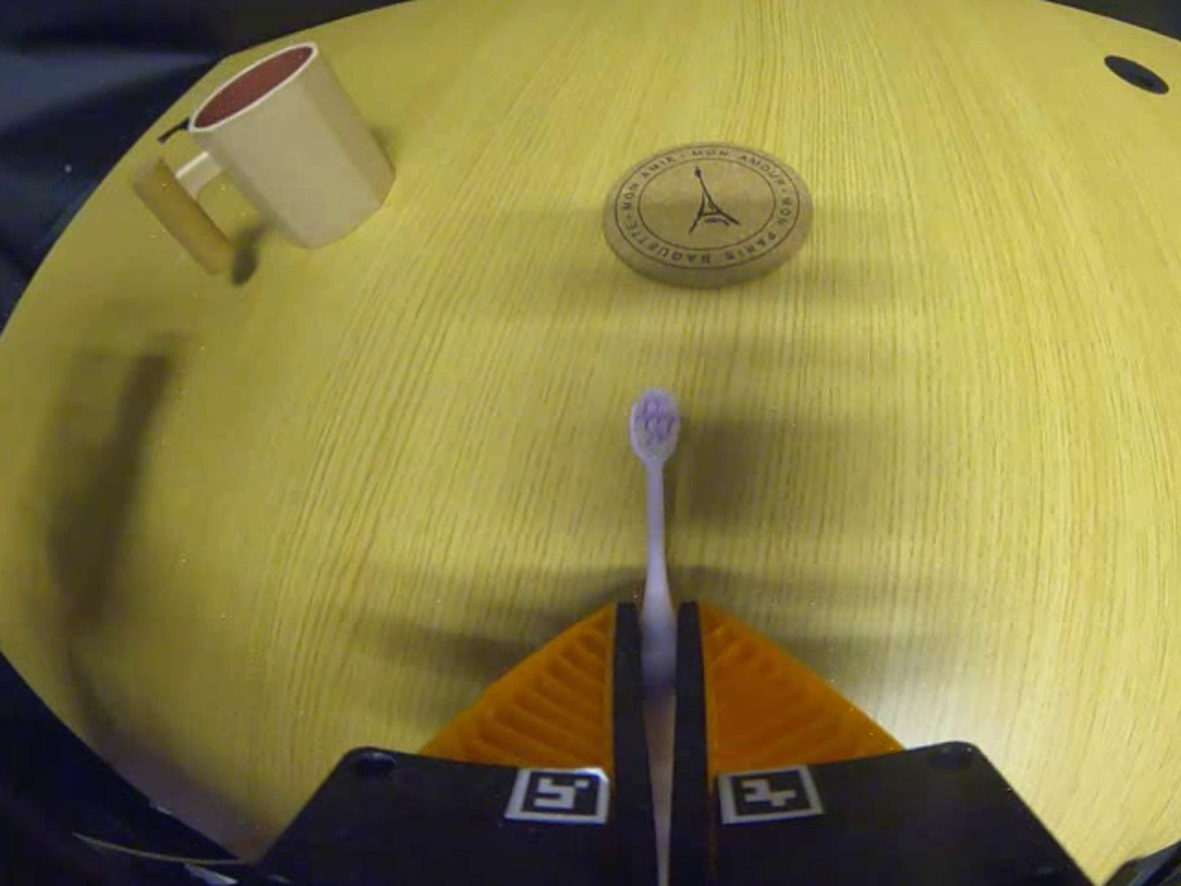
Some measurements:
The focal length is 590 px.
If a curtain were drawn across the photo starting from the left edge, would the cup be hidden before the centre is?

yes

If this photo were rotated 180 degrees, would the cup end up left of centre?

no

